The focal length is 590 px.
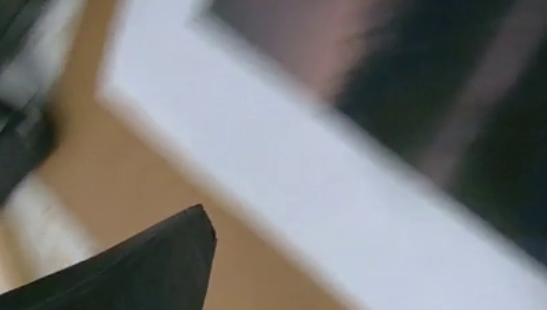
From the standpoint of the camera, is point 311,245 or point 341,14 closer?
point 341,14

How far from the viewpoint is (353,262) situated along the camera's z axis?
26.6 cm

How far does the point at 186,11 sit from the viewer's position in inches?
11.31

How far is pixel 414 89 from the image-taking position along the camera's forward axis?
0.743 feet

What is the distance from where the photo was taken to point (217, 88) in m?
0.288

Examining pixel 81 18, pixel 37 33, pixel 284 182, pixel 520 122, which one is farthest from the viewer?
pixel 37 33

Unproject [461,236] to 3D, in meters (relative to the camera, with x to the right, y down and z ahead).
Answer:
(0.076, 0.033, 0.230)

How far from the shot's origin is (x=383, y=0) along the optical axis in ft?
0.739

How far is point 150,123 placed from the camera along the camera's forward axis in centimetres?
32.2

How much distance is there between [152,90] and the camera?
1.033 ft

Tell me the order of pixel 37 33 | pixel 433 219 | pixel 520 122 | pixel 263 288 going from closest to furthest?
1. pixel 520 122
2. pixel 433 219
3. pixel 263 288
4. pixel 37 33

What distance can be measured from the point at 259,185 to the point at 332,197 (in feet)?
0.132

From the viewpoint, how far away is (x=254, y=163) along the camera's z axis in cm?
28.6

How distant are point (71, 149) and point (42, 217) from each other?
0.209 feet

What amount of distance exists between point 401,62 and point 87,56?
0.185 m

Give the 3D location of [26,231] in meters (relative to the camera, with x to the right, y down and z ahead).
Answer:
(-0.158, 0.050, 0.421)

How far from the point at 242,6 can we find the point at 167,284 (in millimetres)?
170

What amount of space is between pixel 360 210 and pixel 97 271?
165 mm

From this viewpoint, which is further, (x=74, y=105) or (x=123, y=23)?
(x=74, y=105)

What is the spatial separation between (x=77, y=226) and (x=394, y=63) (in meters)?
0.241

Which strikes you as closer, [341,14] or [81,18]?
[341,14]

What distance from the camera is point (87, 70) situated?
340 mm

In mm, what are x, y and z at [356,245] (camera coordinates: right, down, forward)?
(38, 40, 263)
